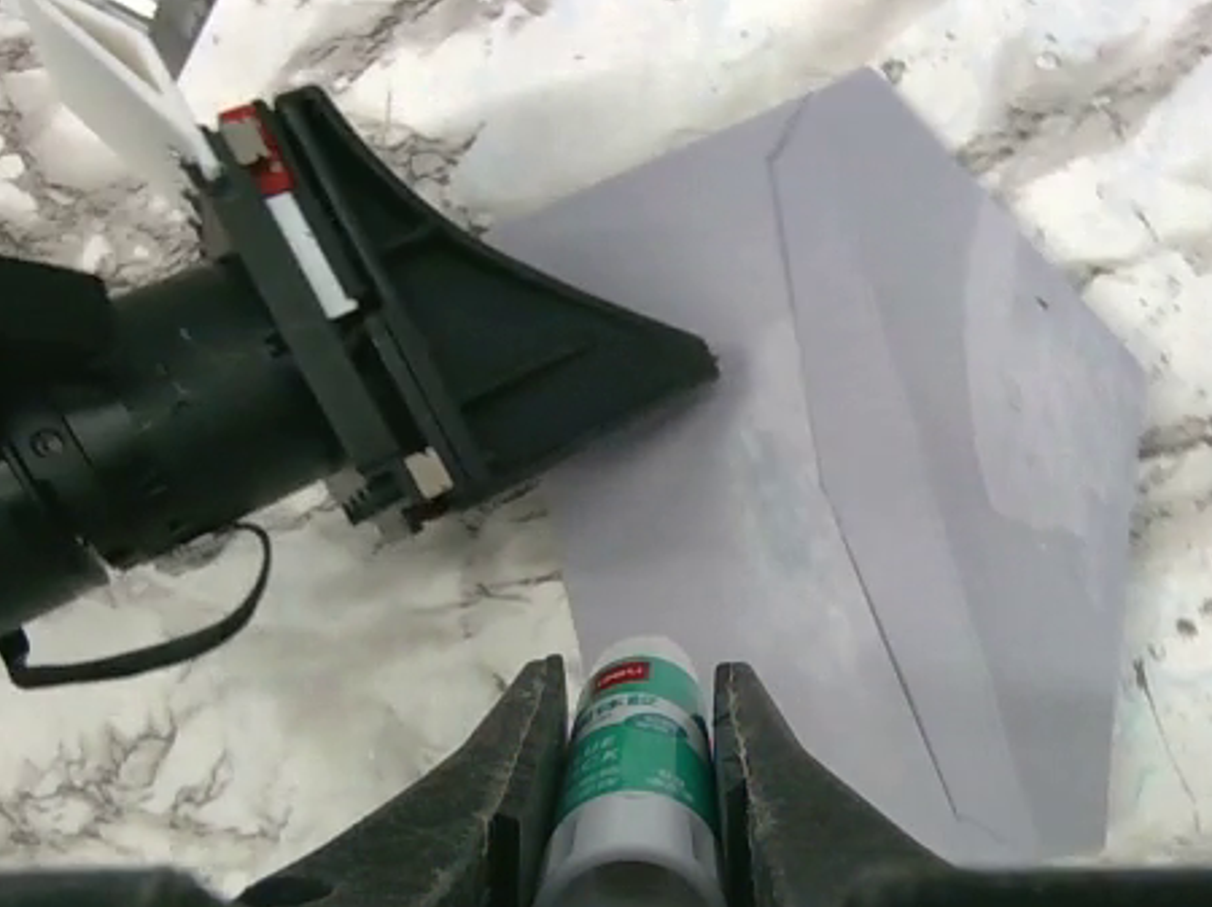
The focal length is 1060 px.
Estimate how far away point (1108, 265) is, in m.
0.274
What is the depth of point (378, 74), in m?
0.354
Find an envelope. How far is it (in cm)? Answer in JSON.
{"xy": [882, 518], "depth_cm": 28.8}
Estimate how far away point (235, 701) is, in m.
0.358
